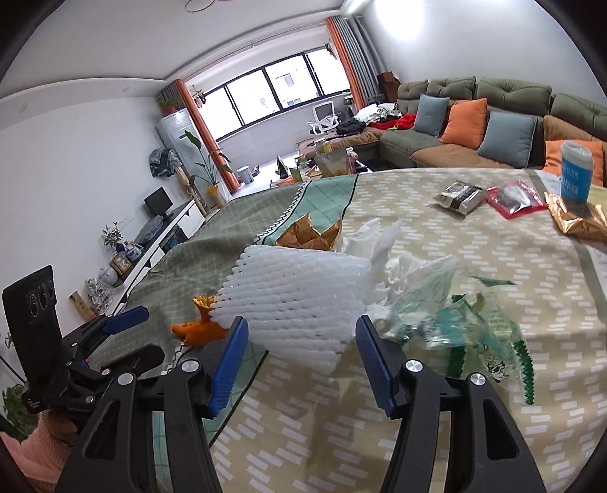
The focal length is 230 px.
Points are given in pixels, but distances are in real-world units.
I'd like to know the distance between point (223, 281) and point (409, 178).
Approximately 0.26 m.
I'd like to know the distance between point (244, 211) and point (368, 89).
Approximately 3.40 m.
I'd like to know the distance between point (246, 131) and point (159, 123).
Approximately 1.97 m.
Would you say point (244, 211) or point (210, 120) is farther from the camera?
Point (210, 120).
